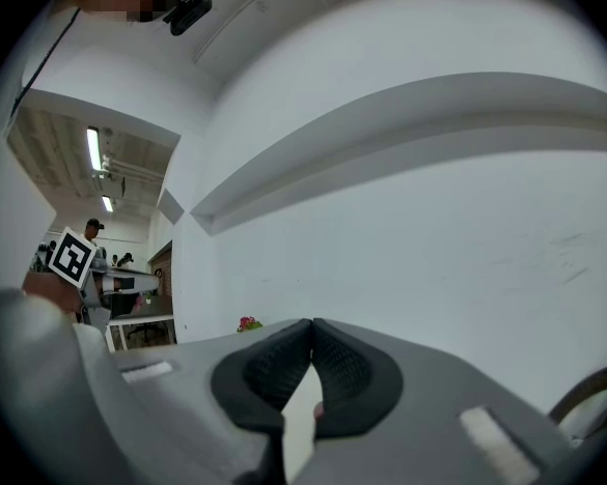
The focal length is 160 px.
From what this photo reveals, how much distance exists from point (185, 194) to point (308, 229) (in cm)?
94.6

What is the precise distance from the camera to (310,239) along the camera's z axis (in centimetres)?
53.5

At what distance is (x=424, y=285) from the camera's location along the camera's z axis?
0.32 metres

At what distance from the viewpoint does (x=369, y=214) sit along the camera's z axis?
42.6cm

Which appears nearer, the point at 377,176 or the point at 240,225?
the point at 377,176

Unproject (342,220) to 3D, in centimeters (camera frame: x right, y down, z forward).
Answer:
(12.3, -7.0, 47.4)

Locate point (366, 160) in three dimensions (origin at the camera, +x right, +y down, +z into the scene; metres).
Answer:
(0.201, -0.266, 0.444)

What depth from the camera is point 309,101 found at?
1.280 ft

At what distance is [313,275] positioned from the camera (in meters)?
0.51

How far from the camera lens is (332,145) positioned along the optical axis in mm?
481

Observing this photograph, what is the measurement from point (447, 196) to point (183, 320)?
137.8cm

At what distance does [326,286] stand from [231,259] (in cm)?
57.8

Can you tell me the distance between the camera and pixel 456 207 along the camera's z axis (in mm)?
291

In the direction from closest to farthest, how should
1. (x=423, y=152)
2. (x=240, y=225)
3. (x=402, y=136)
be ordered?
(x=423, y=152)
(x=402, y=136)
(x=240, y=225)

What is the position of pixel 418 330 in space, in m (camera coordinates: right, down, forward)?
(0.293, 0.228, 0.313)

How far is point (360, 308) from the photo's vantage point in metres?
0.41

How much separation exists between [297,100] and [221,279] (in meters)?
0.96

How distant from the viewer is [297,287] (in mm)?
547

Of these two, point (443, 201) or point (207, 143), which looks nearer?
point (443, 201)

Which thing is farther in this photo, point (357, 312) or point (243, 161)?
point (243, 161)

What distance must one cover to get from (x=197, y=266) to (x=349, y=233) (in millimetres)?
972

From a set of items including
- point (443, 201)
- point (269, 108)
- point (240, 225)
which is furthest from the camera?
point (240, 225)

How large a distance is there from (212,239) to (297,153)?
834 mm
